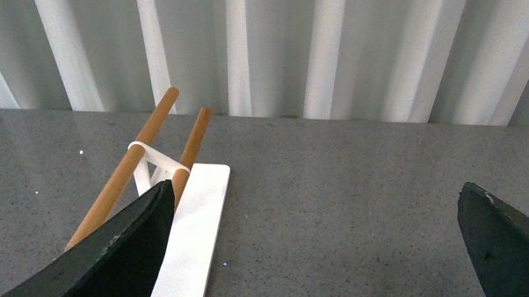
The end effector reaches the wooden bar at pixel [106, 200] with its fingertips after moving 0.146 meters left, 0.122 meters down and 0.130 meters forward.
